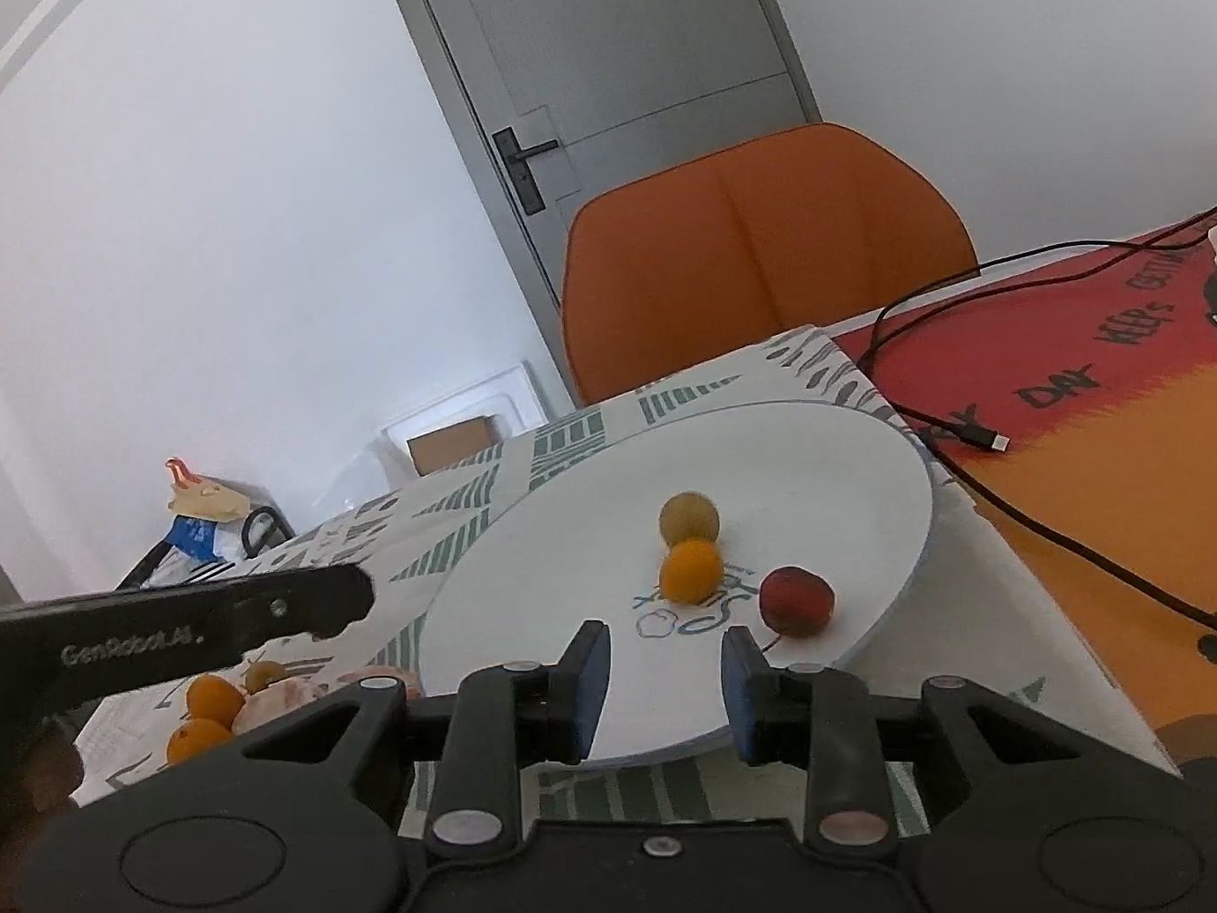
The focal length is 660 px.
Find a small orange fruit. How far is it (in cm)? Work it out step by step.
Location: (689, 573)
Edges: (691, 539), (691, 604)
Apparent span = 604 − 539 = 65 px
Physical span ≈ 2.5 cm
Depth = focal length × physical span ÷ apparent span = 660 × 2.5 ÷ 65 = 25.4 cm
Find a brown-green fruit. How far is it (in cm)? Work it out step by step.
Location: (689, 516)
Edges: (659, 521), (718, 515)
Apparent span = √((718 − 659)² + (521 − 515)²) = 59 px
Physical span ≈ 2.5 cm
Depth = focal length × physical span ÷ apparent span = 660 × 2.5 ÷ 59 = 28.0 cm
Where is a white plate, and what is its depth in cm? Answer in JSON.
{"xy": [821, 489], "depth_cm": 26.8}
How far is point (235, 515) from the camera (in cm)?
163.8
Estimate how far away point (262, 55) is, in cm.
125.9
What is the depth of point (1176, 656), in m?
0.153
